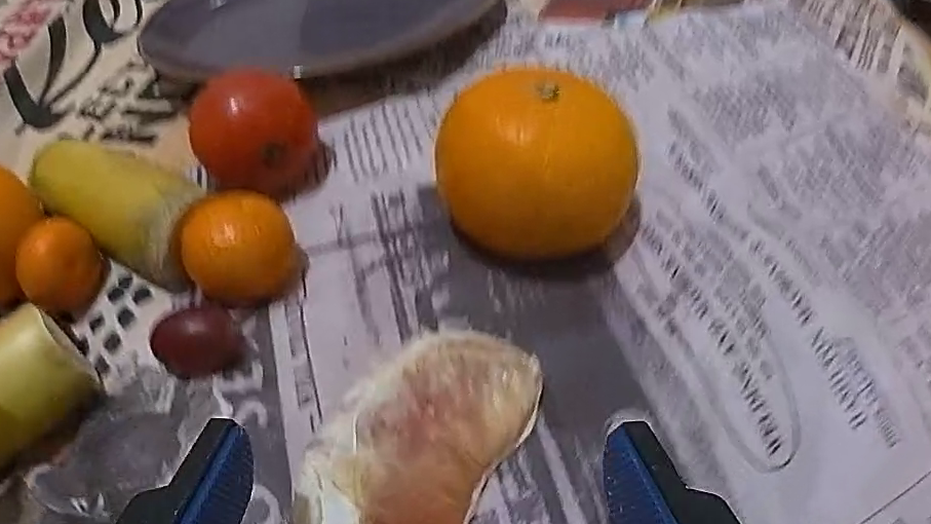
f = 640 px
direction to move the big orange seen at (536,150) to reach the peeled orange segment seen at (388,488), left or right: left
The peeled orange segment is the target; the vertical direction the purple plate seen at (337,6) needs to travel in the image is down.
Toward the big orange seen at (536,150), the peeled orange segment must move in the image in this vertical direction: up.
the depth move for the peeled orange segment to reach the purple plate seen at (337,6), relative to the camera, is farther
